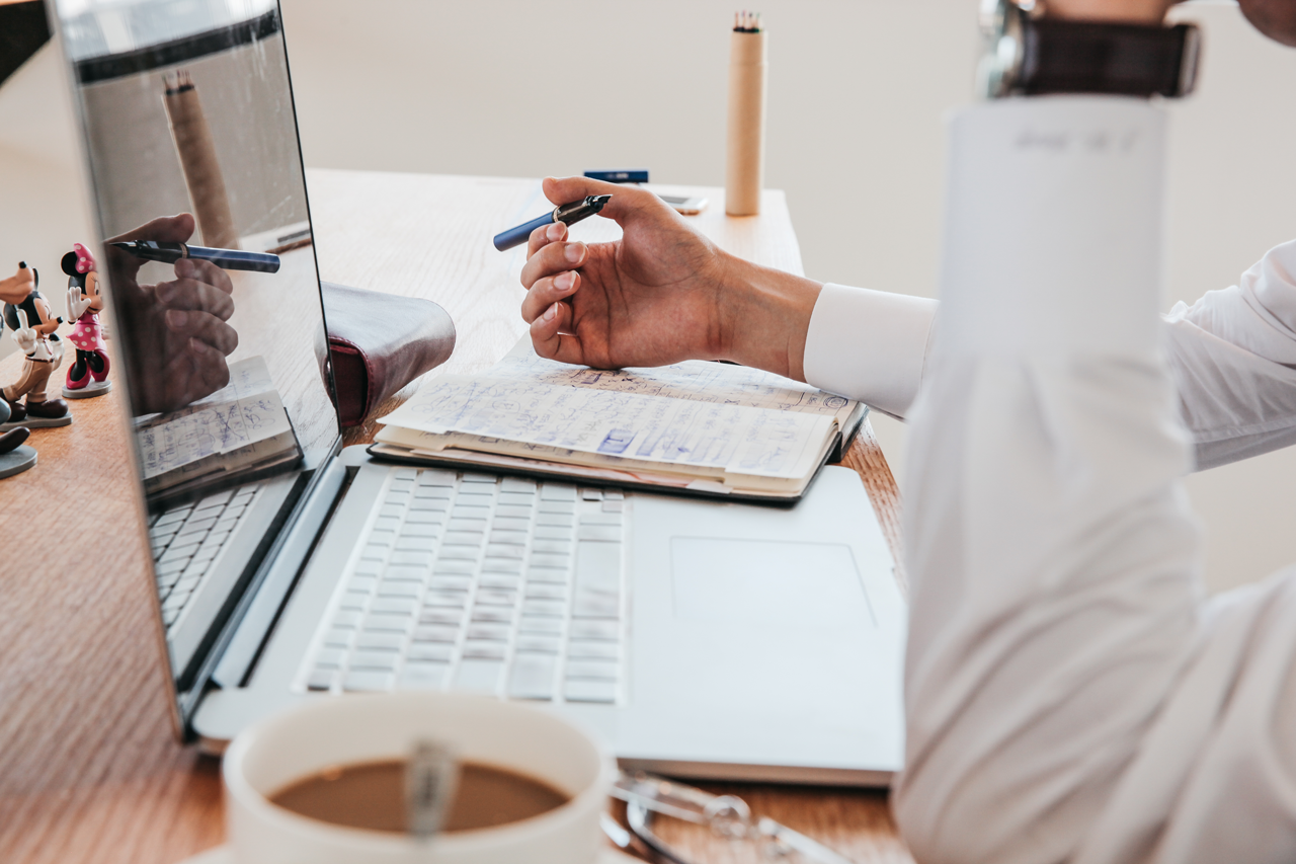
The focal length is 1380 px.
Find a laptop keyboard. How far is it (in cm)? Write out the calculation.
Position in the image: (481, 593)
Edge pixels: (325, 617), (621, 572)
Apparent size = sqrt((621 - 325)**2 + (617 - 572)**2) = 299 px
Actual size ~ 10.3 cm
Depth = focal length * actual size / apparent size = 1380 * 10.3 / 299 = 47.5 cm
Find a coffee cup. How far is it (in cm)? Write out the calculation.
Position in the image: (397, 739)
Edge pixels: (226, 779), (615, 775)
Apparent size = sqrt((615 - 226)**2 + (779 - 775)**2) = 389 px
Actual size ~ 9.0 cm
Depth = focal length * actual size / apparent size = 1380 * 9.0 / 389 = 31.9 cm
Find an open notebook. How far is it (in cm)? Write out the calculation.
Position in the image: (626, 427)
Edge pixels: (381, 419), (856, 430)
Apparent size = sqrt((856 - 381)**2 + (430 - 419)**2) = 475 px
Actual size ~ 21.0 cm
Depth = focal length * actual size / apparent size = 1380 * 21.0 / 475 = 61.0 cm
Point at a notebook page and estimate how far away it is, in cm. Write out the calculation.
Position in the image: (621, 425)
Edge pixels: (384, 418), (819, 445)
Apparent size = sqrt((819 - 384)**2 + (445 - 418)**2) = 436 px
Actual size ~ 19.3 cm
Depth = focal length * actual size / apparent size = 1380 * 19.3 / 436 = 61.1 cm
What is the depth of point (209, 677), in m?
0.428
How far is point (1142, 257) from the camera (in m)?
0.383
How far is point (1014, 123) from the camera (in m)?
0.384
